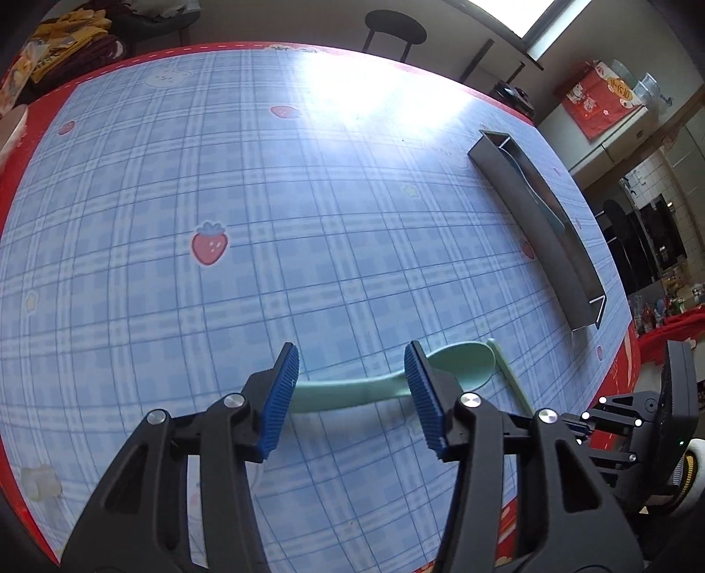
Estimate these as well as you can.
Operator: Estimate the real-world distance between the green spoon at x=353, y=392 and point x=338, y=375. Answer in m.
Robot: 0.022 m
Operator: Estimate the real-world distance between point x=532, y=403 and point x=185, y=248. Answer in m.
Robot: 0.315 m
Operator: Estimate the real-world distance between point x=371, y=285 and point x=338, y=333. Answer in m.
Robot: 0.042 m
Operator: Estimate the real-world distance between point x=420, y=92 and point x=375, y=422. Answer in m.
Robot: 0.447 m
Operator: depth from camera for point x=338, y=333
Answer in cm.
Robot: It's 16.5 cm away.
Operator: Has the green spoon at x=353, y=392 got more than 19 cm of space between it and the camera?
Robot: no
